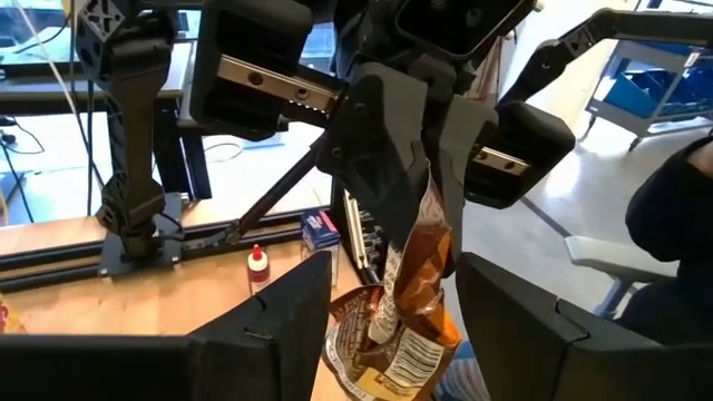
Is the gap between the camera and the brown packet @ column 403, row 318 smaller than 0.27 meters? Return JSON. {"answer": true}
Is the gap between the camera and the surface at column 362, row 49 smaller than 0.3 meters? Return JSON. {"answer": true}
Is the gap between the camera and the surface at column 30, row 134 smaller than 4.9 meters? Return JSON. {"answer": true}
